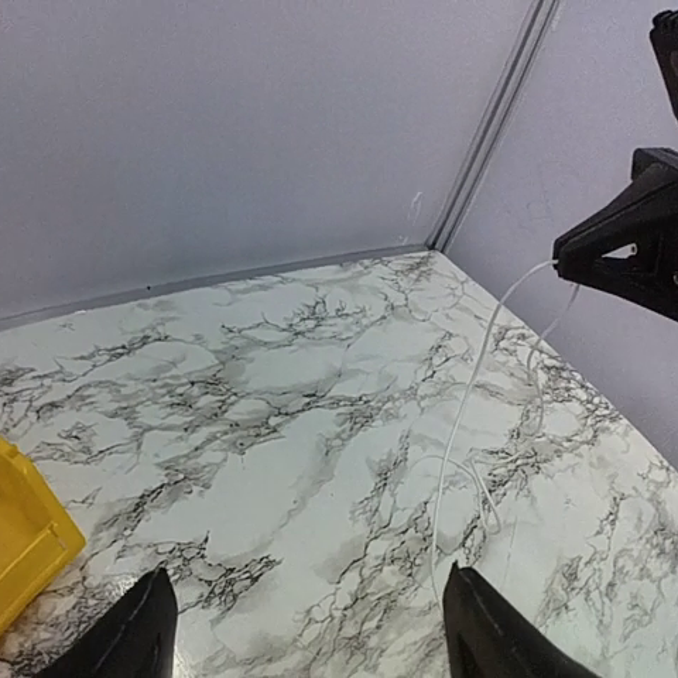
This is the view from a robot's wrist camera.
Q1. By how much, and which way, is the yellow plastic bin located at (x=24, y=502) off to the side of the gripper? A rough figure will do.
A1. 8 inches left

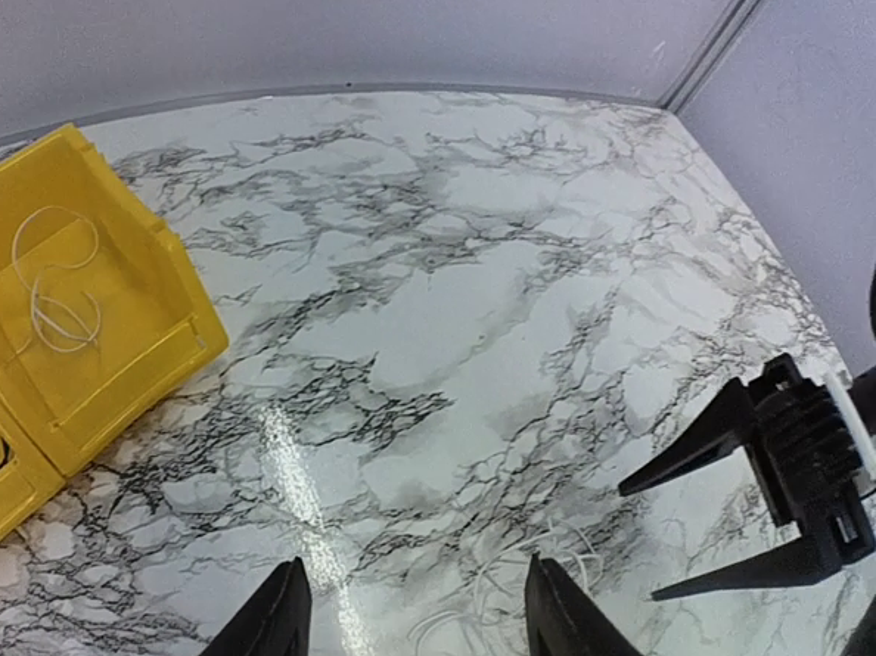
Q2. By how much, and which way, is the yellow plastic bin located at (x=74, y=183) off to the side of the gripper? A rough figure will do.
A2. 9 inches left

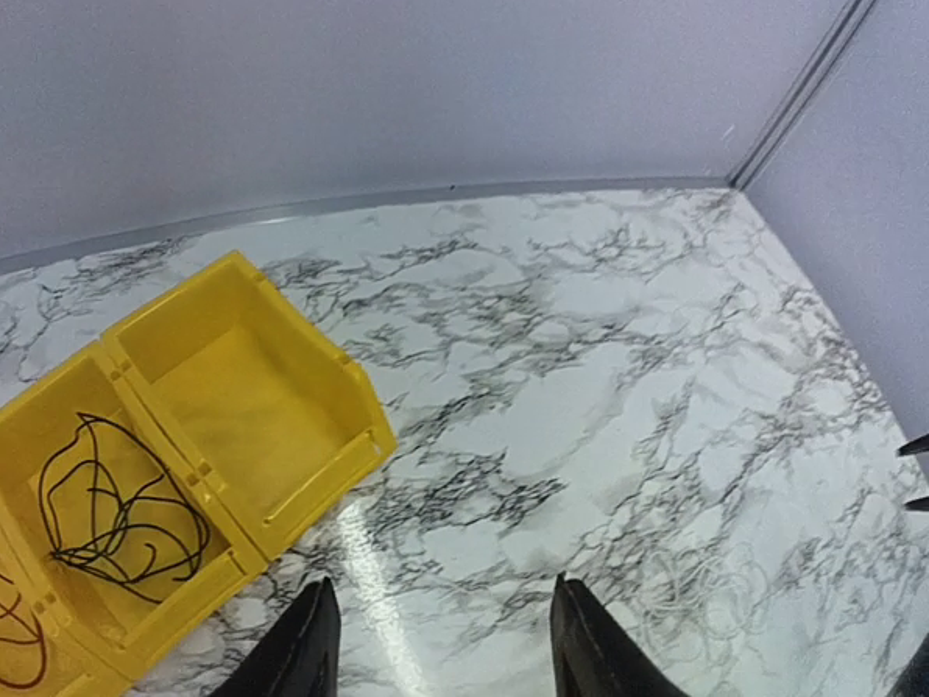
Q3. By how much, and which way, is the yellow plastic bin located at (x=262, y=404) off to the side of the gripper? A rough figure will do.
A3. 5 inches left

